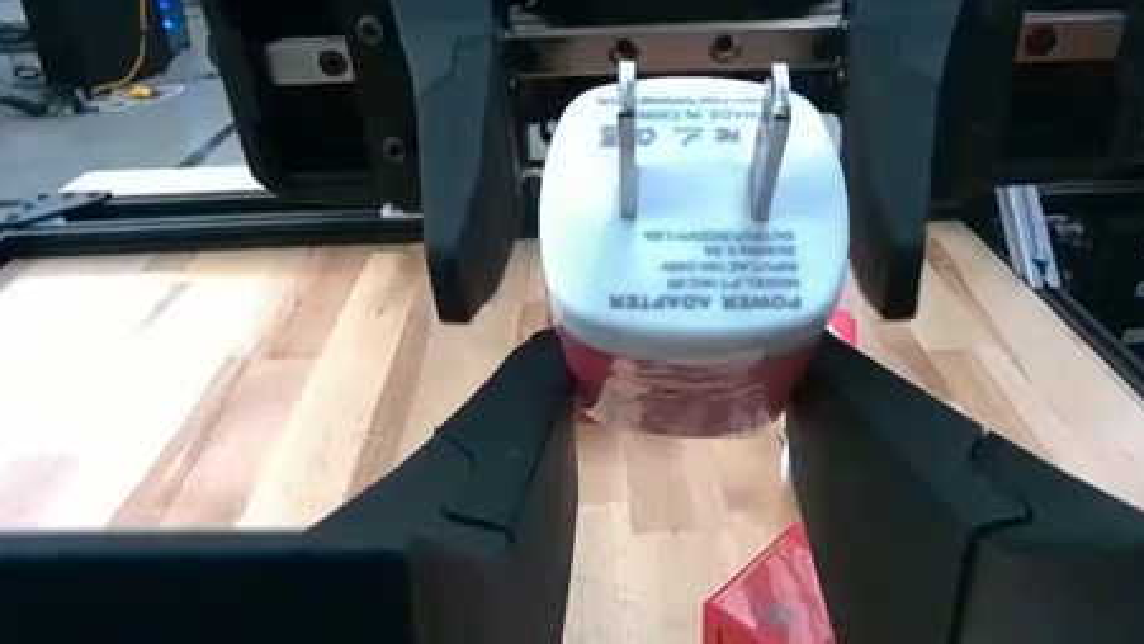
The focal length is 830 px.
Find the distance between the red charger at 767,624 and the camera. Tell me briefly. Roughly 281 mm from the viewpoint.
What depth does the camera see the white charger at 693,204 at? Tell me briefly. Around 80 mm.
open gripper how much for the white charger at 693,204? Tell me briefly. Around 29 mm across.
